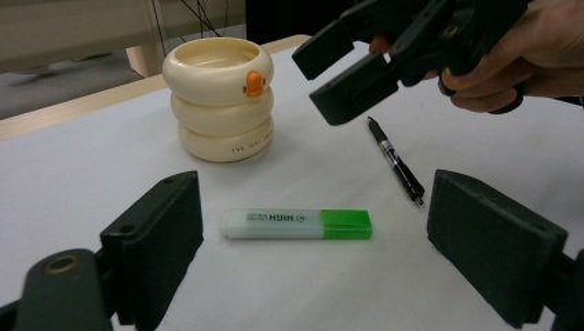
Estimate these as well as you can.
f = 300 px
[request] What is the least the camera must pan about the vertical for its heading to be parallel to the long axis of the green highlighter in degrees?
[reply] Approx. 88°.
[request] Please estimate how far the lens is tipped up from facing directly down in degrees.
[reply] Approx. 50°.
